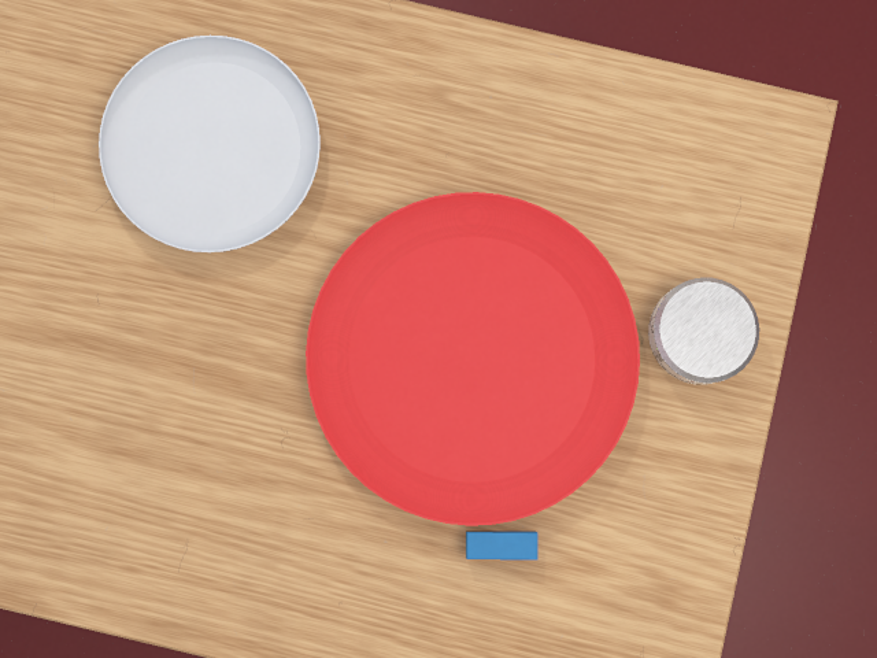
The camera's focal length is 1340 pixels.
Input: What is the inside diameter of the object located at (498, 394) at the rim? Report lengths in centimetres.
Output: 27
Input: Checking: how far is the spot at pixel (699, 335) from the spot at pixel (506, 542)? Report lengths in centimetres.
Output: 23
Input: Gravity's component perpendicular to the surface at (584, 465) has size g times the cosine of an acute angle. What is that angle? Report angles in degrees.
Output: 30
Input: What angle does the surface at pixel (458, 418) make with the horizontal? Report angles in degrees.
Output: 0
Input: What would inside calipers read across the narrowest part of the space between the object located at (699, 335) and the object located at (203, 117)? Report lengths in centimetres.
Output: 30
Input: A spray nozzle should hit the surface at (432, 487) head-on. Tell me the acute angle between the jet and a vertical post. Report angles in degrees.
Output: 24
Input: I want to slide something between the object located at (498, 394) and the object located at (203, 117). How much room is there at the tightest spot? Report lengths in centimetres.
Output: 5
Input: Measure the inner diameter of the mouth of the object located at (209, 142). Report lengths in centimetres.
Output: 18
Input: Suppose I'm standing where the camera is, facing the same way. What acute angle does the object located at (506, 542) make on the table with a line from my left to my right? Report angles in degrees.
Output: 1
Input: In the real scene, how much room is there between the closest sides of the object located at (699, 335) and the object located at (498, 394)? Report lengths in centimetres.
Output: 1
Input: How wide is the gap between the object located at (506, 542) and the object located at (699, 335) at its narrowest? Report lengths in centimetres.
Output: 17
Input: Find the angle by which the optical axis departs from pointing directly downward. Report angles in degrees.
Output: 5
